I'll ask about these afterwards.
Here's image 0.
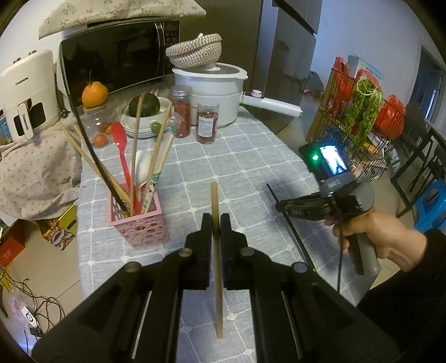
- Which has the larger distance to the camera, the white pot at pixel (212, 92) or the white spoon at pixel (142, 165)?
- the white pot
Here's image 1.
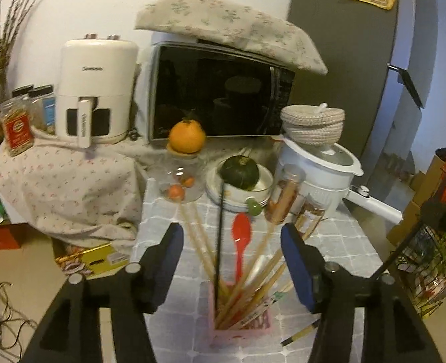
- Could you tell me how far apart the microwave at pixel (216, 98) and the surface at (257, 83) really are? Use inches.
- 5 inches
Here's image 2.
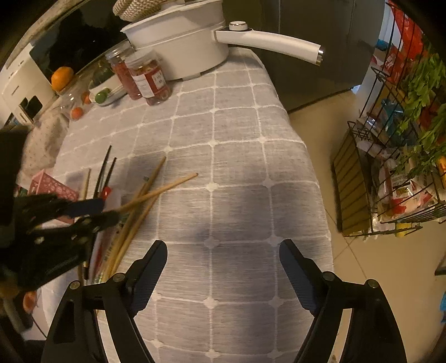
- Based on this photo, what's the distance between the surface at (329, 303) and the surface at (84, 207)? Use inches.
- 8 inches
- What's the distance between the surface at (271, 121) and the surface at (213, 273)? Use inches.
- 9 inches
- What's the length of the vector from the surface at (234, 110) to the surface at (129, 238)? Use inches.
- 10 inches
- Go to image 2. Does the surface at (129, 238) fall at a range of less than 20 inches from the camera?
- yes
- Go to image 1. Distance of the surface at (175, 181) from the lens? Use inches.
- 20 inches
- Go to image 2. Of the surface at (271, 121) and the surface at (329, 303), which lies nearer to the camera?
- the surface at (329, 303)
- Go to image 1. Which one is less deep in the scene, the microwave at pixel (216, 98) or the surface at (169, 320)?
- the surface at (169, 320)
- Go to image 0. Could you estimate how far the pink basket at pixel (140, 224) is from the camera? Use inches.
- 8 inches
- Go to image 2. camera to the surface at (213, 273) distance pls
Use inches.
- 7 inches
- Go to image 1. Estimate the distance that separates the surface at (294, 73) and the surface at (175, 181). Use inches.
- 20 inches
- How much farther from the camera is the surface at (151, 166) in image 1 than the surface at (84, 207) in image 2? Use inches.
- 17 inches
